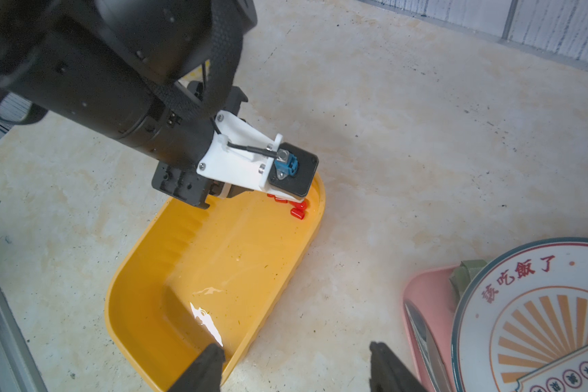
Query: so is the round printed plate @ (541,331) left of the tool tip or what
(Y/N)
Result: N
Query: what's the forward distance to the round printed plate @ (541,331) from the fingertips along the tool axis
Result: Roughly 7.6cm
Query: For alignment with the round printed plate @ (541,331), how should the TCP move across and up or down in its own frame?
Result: 21.1cm right; 8.4cm down
